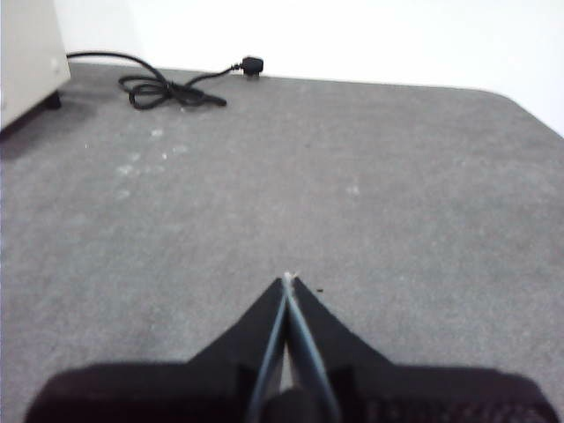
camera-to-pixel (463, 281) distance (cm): 30.6
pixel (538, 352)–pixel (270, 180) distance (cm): 26.8
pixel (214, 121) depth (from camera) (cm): 53.0
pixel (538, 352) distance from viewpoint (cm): 25.7
